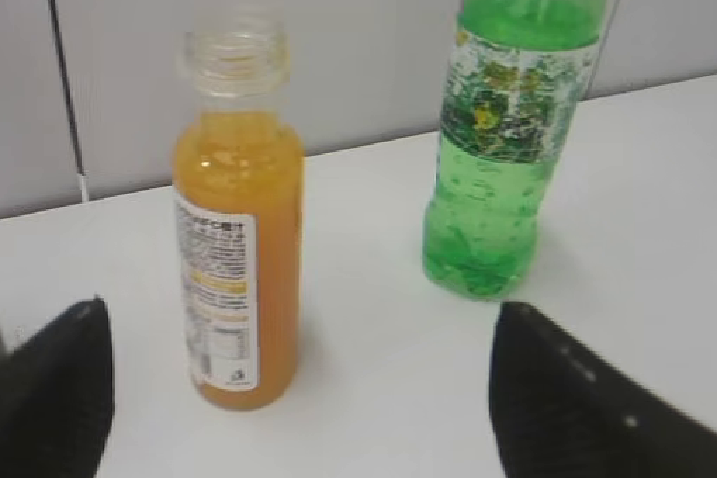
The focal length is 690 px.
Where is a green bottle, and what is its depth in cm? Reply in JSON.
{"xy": [529, 24], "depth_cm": 28.4}
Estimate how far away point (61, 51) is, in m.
0.40
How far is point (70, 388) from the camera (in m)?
0.10
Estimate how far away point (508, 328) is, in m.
0.11
